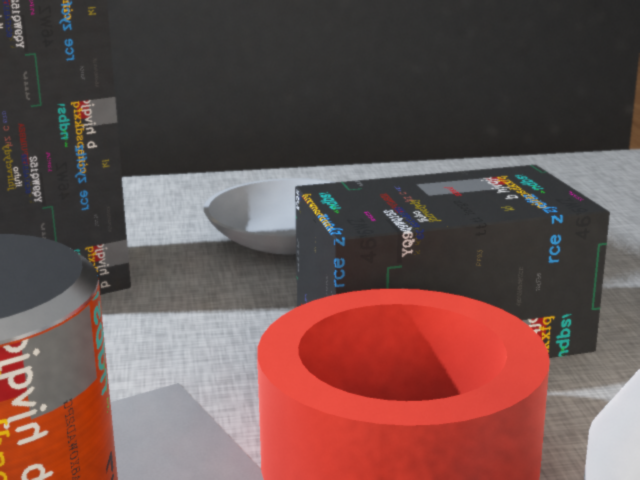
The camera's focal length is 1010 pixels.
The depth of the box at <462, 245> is 17.0 inches.
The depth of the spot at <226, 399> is 17.0 inches.
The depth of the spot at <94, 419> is 11.2 inches.
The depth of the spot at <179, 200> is 26.6 inches.
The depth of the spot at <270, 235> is 21.8 inches.
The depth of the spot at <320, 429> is 13.1 inches.
